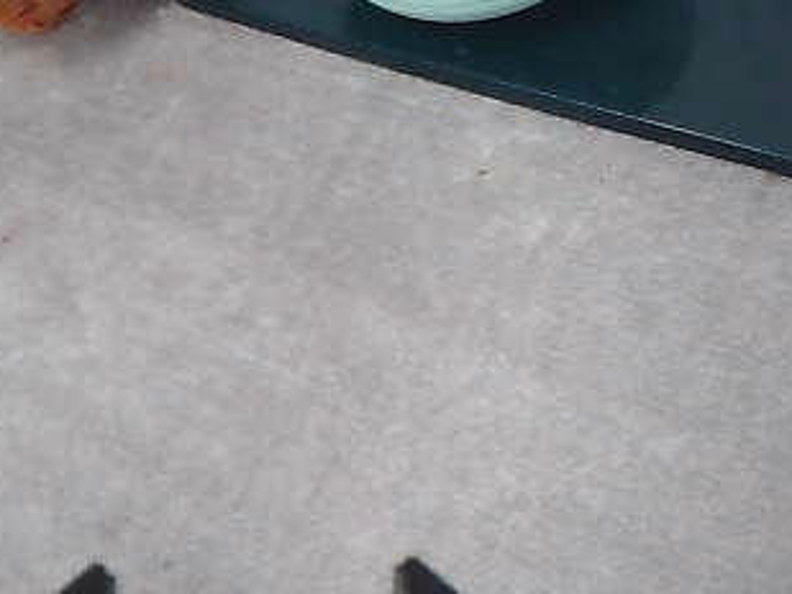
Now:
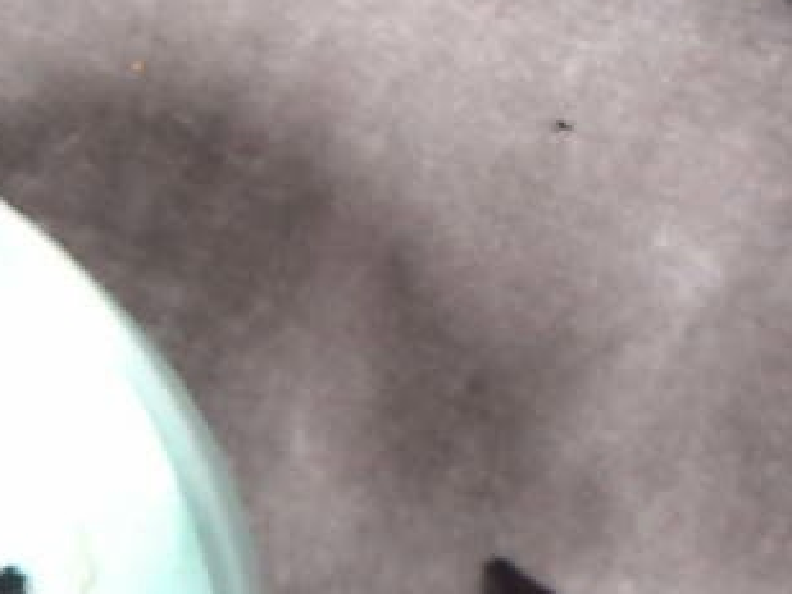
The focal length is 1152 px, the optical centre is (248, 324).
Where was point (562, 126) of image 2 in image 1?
[482, 173]
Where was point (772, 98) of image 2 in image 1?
[570, 159]
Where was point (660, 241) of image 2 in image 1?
[522, 216]
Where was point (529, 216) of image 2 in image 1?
[466, 208]
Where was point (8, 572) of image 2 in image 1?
on the gripper
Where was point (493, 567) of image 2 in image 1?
on the gripper
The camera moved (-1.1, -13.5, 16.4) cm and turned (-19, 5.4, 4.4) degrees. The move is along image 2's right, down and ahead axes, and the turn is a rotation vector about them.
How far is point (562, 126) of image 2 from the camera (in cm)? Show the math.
Same point in image 1: (482, 173)
Lens distortion: small
Corrected for the turn = (482, 173) rotated by (19, -5.4, -4.4) degrees = (360, -260)
Disparity in y = -260 − 126 = -386 px
Pixels from centre = -260 − 324 = -584 px
Depth = (focal length × move down − pixels from centre × move ahead) ÷ disparity = (1152 × (-13.5) − (-584) × 16.4) ÷ (-386) = (-15552 − (-9577.6)) ÷ (-386) = -5974.4 ÷ (-386) = 15.5 cm
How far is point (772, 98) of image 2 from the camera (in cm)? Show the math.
Same point in image 1: (570, 159)
Lens distortion: small
Corrected for the turn = (570, 159) rotated by (19, -5.4, -4.4) degrees = (454, -281)
Disparity in y = -281 − 98 = -379 px
Pixels from centre = -281 − 324 = -605 px
Depth = (focal length × move down − pixels from centre × move ahead) ÷ disparity = (1152 × (-13.5) − (-605) × 16.4) ÷ (-379) = (-15552 − (-9922)) ÷ (-379) = -5630 ÷ (-379) = 14.9 cm
